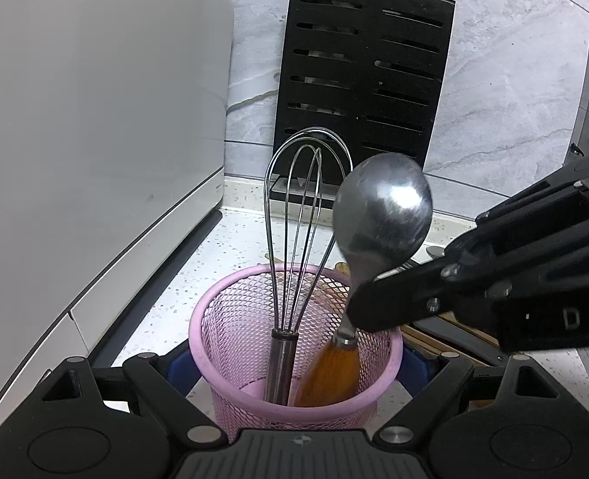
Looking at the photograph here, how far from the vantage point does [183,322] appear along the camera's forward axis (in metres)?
0.265

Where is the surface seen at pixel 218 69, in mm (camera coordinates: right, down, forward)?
(-83, -188, 326)

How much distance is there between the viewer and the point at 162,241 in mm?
296

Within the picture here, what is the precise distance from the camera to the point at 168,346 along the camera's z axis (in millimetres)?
240

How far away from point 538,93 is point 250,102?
0.369 meters

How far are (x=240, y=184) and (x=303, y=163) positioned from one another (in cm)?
10.8

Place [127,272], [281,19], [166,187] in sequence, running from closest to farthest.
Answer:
[127,272] → [166,187] → [281,19]

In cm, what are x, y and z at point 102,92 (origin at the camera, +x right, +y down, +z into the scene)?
(-11.9, -9.4, 16.8)

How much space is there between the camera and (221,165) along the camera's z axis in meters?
0.408

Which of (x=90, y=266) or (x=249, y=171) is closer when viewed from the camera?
(x=90, y=266)

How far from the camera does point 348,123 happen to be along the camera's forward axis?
330 mm

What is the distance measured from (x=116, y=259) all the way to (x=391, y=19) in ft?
1.068

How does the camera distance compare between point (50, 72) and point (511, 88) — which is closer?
point (50, 72)

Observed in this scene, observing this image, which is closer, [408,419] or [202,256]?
[408,419]

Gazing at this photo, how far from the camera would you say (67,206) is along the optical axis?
16.2 centimetres

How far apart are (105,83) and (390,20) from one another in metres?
0.260

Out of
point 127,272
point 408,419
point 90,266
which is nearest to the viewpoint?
point 408,419

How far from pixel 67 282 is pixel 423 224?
7.76 inches

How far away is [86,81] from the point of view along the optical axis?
0.150 meters

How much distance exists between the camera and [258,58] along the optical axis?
0.357 metres

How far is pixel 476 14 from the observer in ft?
0.926

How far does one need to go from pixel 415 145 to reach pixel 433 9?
153 millimetres

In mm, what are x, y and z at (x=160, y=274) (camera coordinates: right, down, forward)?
(-133, 33, 312)
